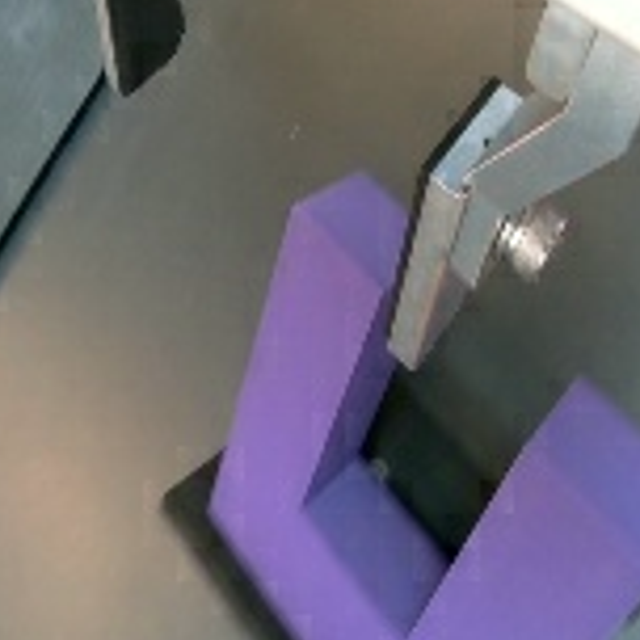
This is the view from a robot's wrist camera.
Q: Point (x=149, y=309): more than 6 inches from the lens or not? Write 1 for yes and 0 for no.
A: 1
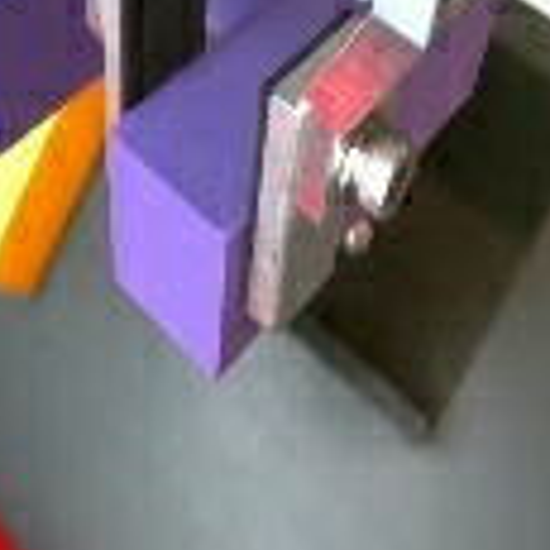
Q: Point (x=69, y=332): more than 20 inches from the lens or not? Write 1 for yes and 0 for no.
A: 0
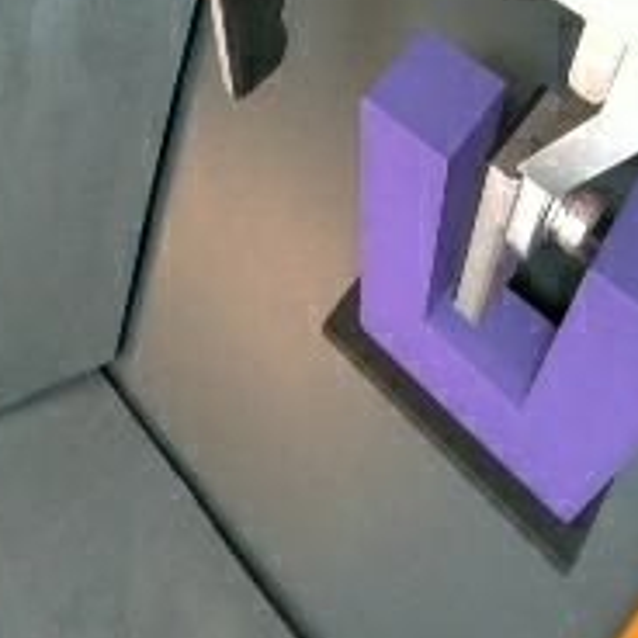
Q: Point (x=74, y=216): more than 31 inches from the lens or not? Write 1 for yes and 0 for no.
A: 0
